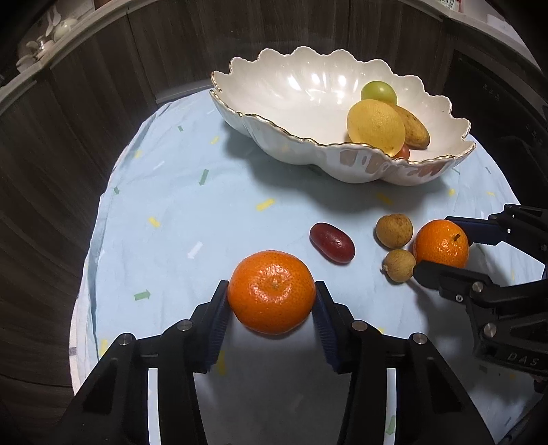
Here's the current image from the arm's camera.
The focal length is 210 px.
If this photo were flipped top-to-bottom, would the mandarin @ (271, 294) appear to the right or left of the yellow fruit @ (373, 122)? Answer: left
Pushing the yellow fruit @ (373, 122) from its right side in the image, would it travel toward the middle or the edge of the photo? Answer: the middle
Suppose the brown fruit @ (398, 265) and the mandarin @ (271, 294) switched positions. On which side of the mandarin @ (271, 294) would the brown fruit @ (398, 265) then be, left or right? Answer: left
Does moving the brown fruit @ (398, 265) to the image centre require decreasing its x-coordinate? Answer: yes
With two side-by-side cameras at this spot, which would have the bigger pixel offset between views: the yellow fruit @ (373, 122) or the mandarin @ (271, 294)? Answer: the mandarin
